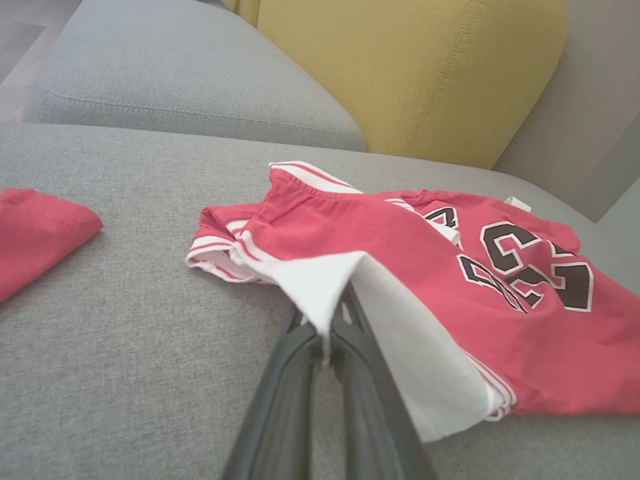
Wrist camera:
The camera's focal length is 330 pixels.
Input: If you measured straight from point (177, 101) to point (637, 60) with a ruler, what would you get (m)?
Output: 0.796 meters
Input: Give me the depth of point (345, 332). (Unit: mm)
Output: 78 millimeters
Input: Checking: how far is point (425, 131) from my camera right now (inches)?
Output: 25.0 inches
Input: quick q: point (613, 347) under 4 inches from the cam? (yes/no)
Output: No
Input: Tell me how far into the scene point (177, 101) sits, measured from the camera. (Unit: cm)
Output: 49.1 centimeters
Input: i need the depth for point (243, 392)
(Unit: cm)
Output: 14.8 centimeters
